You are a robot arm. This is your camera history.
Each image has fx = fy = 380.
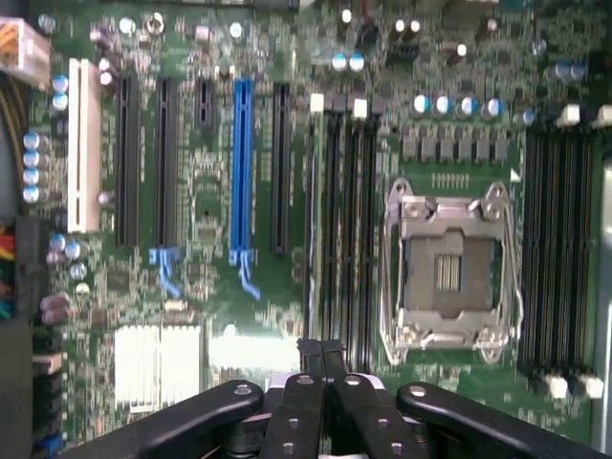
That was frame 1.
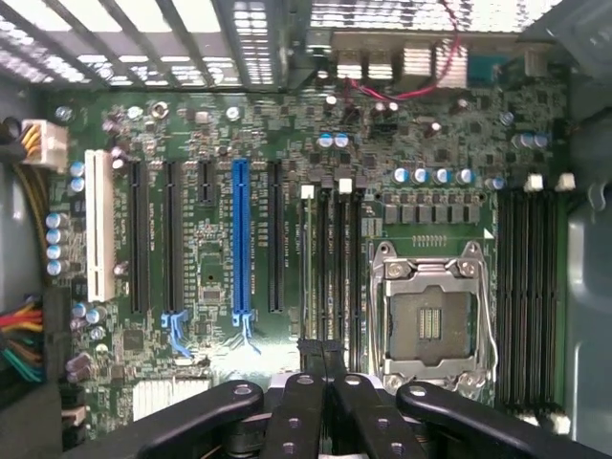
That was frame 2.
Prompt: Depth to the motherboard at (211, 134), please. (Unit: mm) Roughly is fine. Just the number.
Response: 228

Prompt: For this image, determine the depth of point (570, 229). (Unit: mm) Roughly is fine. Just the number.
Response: 240

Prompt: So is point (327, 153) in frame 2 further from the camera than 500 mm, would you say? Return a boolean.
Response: False

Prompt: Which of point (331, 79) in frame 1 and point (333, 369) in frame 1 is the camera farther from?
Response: point (331, 79) in frame 1

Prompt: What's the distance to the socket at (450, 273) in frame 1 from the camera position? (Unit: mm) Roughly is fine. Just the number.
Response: 211

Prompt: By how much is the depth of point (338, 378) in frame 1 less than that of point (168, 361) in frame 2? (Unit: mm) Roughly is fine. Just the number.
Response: 117

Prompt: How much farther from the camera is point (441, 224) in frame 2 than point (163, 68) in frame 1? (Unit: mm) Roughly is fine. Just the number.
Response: 33

